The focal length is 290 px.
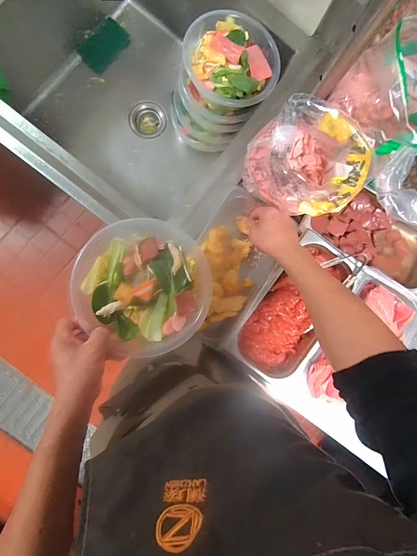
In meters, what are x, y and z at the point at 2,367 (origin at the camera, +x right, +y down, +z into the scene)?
(-0.957, 0.418, 1.340)

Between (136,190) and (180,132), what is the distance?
8.48 inches

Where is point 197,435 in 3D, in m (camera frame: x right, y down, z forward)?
(-0.012, 0.164, 0.301)

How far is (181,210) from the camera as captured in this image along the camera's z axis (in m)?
0.696

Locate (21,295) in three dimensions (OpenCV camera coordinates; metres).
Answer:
(-0.967, 0.089, 1.488)

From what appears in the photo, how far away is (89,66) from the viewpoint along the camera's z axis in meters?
0.879

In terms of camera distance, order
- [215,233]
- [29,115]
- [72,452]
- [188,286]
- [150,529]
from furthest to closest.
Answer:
[29,115] → [215,233] → [188,286] → [72,452] → [150,529]

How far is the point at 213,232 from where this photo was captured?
23.63 inches

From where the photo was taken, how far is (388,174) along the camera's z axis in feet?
1.813

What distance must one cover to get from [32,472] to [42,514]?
1.82 inches

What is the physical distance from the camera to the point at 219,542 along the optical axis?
0.203 m

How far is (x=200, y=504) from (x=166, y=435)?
0.270 feet

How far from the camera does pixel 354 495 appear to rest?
0.783 ft

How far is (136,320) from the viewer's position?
492 millimetres

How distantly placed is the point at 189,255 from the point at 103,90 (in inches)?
30.37

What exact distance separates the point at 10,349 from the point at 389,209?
1.699m

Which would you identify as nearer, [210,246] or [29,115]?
[210,246]

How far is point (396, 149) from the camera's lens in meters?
0.530

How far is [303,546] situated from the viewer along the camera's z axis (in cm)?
19.1

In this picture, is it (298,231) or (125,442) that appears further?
(298,231)

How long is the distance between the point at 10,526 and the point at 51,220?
131.0 centimetres

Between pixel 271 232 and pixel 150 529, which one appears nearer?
pixel 150 529

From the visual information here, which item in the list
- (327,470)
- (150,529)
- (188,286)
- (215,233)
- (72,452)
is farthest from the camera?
(215,233)
